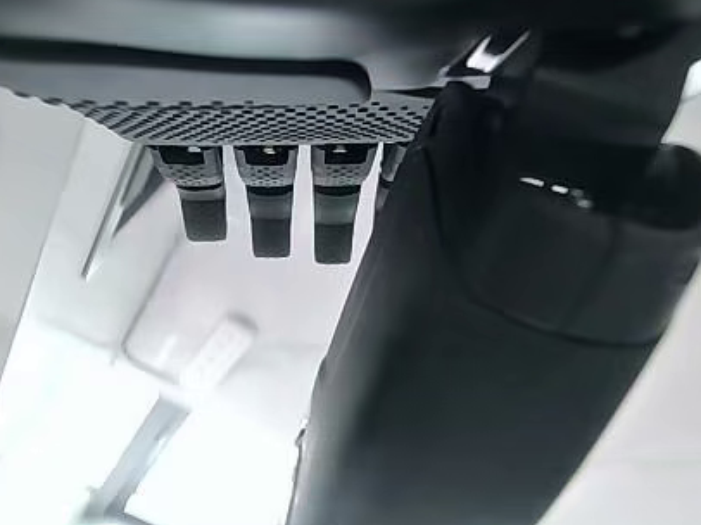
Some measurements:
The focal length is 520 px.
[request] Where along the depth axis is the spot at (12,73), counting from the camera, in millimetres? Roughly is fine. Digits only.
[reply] 57
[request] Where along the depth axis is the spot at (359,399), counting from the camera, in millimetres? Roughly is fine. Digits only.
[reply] 74
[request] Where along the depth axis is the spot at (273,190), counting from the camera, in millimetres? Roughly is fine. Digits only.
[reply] 177
